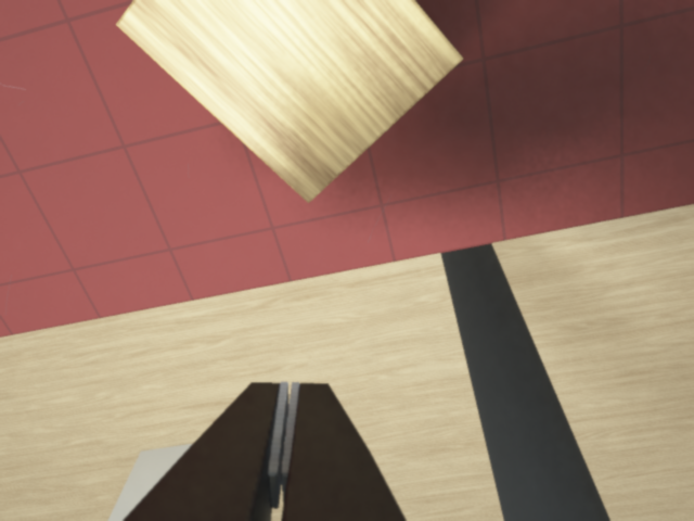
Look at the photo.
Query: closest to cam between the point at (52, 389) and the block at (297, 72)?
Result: The block at (297, 72)
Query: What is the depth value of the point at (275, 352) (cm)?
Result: 138.7 cm
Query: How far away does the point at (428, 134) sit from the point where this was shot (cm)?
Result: 22.1 cm
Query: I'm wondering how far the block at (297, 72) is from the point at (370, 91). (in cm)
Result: 2.1 cm
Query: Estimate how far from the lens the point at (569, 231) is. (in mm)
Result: 1192 mm
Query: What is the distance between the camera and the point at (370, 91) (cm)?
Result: 15.4 cm
